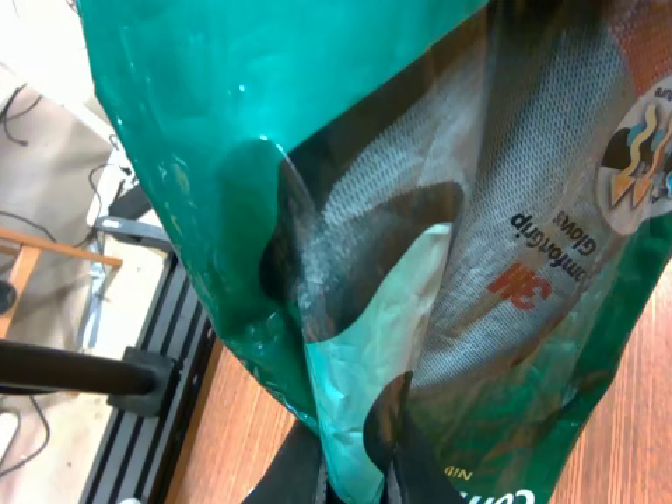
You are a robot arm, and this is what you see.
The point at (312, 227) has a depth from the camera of 7 centimetres.
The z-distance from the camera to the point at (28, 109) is 223 centimetres.
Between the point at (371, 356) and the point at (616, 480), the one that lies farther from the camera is the point at (616, 480).
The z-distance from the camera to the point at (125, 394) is 34 centimetres.
